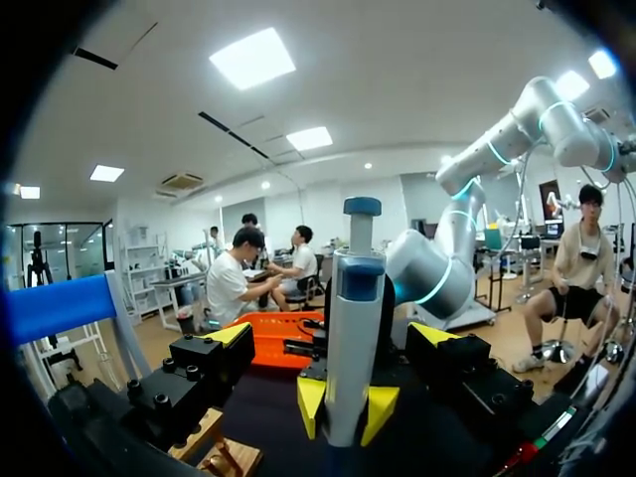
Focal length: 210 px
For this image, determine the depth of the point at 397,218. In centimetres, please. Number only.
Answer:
508.8
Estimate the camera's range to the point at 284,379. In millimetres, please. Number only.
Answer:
373
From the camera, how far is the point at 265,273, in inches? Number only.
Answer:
100.2
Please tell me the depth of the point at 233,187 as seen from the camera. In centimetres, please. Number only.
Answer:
423.5
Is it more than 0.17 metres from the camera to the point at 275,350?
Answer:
Yep.
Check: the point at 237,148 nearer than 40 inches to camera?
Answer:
Nope.
